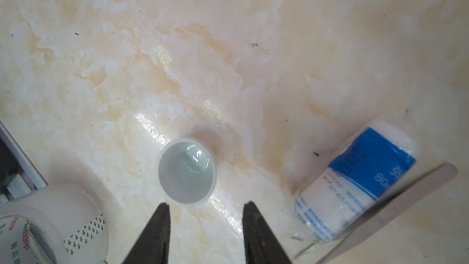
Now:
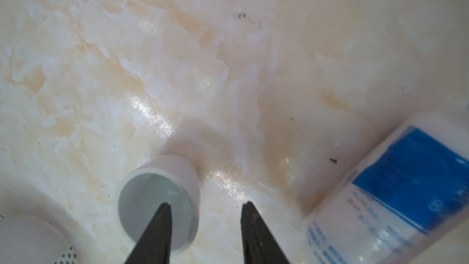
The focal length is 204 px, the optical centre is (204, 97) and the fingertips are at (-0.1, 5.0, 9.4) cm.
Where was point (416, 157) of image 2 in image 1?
[369, 146]
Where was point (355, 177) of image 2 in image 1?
[329, 162]
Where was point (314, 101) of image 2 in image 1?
[303, 108]
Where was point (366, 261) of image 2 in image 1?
[335, 220]
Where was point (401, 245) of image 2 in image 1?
[358, 207]
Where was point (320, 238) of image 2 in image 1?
[303, 204]
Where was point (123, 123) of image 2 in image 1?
[161, 113]
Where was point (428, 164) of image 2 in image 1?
[376, 150]
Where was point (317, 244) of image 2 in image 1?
[300, 208]
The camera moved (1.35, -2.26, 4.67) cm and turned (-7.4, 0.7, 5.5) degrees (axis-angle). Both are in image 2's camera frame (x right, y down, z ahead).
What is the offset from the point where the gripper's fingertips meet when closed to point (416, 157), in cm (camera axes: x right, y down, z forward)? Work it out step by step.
In image 1: (369, 146)
Lens distortion: small
Corrected for the turn = (369, 146) rotated by (7.4, -0.7, -5.5) degrees = (365, 103)
Disparity in y = 103 - 157 = -54 px
Pixels from centre = 103 - 97 = 6 px
Depth = (focal length * move down - pixels from centre * move ahead) / disparity = (204 * (-2.26) - 6 * 4.67) / (-54) = (-461.04 - 28.02) / (-54) = -489.06 / (-54) = 9.1 cm
Right of the camera: about 9.5 cm
Down from the camera: about 2.5 cm
Offset = (right, down, depth) - fingertips = (9.5, 2.5, 9.1) - (-0.1, 5.0, 9.4) = (9.6, -2.5, -0.3) cm
Between the fingers? no
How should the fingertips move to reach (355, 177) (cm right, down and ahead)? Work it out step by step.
In image 1: (329, 162)
Lens distortion: small
Corrected for the turn = (329, 162) rotated by (7.4, -0.7, -5.5) degrees = (326, 122)
Disparity in y = 122 - 177 = -55 px
Pixels from centre = 122 - 97 = 25 px
Depth = (focal length * move down - pixels from centre * move ahead) / disparity = (204 * (-2.26) - 25 * 4.67) / (-55) = (-461.04 - 116.75) / (-55) = -577.79 / (-55) = 10.5 cm
Right of the camera: about 7.8 cm
Down from the camera: about 3.8 cm
Offset = (right, down, depth) - fingertips = (7.8, 3.8, 10.5) - (-0.1, 5.0, 9.4) = (7.9, -1.2, 1.1) cm
Between the fingers? no
